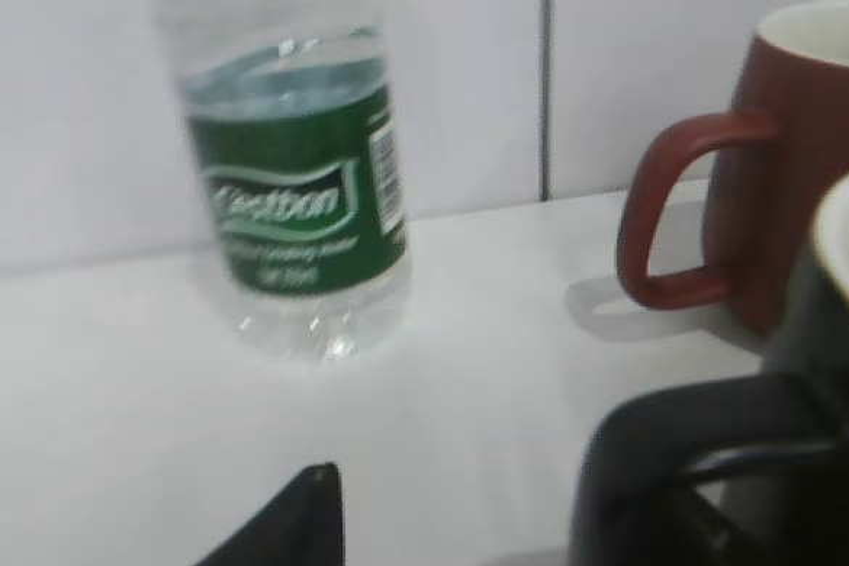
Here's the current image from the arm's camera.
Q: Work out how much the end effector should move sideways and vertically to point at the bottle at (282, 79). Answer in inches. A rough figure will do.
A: 2 inches left; 3 inches up
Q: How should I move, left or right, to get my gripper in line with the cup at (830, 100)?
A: right
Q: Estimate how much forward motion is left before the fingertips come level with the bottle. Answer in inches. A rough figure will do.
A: 3 inches
